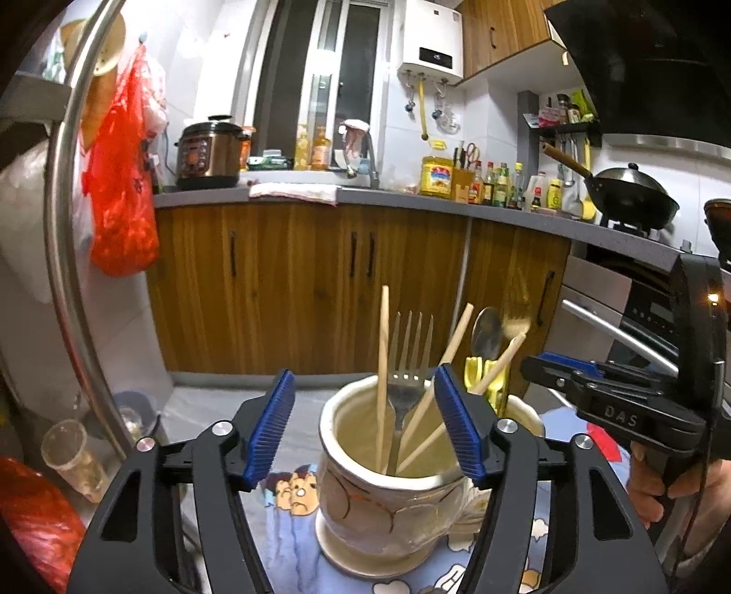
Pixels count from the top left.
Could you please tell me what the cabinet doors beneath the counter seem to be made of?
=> Wood or a wood-look material
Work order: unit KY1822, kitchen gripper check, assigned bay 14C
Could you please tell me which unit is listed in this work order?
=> KY1822
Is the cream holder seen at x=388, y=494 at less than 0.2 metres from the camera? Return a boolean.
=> true
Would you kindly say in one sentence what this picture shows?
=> The picture shows black gripper jaws with blue pads on either side of a cream cup holding utensils, with a kitchen in the background.
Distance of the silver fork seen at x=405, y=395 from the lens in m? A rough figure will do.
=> Looks like 0.16 metres.
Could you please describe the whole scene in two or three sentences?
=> This is a wide-angle view of a kitchen with brown cabinets, a grey counter, bottles, a cooker and a pan on the stove. In the foreground, a cream cup holding forks and wooden sticks stands on a blue patterned cloth, with black gripper jaws around it. A hand holding a black device is visible on the right, and a red bag hangs on the left.
